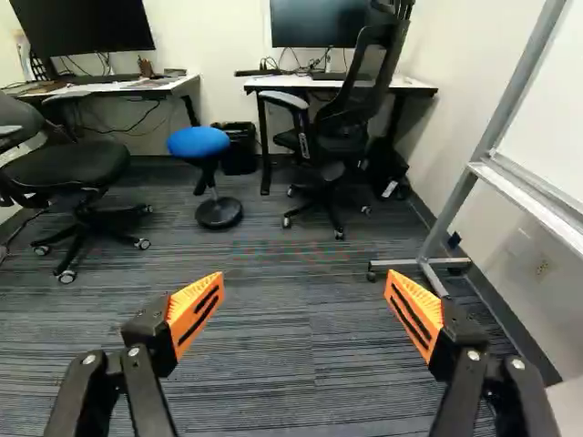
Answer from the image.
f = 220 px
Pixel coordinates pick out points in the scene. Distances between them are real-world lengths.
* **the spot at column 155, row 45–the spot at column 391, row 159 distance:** 2.0m
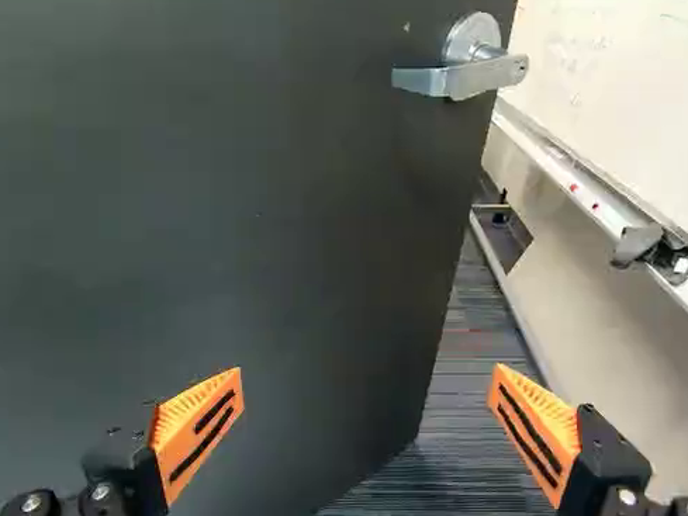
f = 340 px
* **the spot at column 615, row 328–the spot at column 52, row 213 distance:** 1.2m
